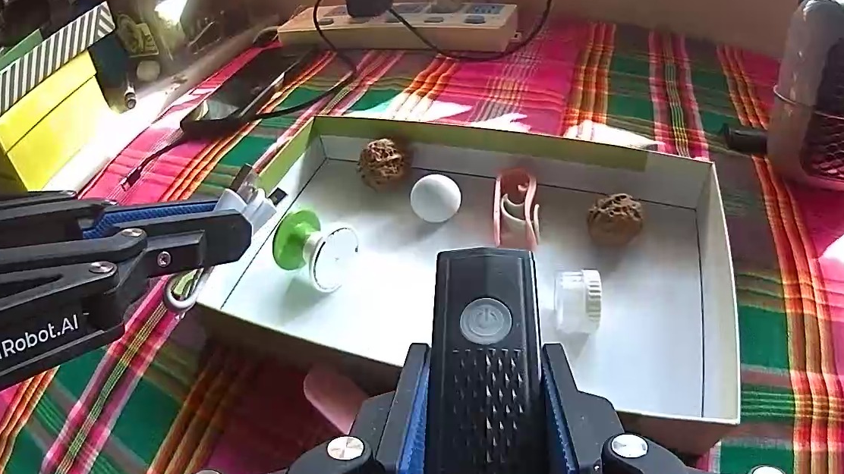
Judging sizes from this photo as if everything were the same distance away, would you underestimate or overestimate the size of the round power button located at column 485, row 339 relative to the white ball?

Overestimate.

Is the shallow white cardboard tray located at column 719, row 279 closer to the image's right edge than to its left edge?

Yes.

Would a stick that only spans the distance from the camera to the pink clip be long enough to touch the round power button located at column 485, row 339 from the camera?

Yes.

